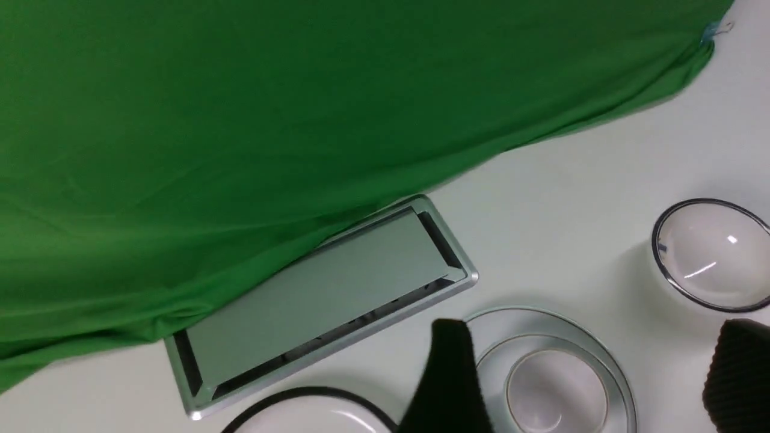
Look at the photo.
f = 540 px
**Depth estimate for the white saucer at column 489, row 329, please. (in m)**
0.489

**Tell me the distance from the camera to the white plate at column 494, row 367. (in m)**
0.444

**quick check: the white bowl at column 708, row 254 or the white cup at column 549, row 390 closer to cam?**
white cup

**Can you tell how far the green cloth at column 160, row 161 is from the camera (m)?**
0.397

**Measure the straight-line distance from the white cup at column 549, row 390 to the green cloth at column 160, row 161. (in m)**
0.330

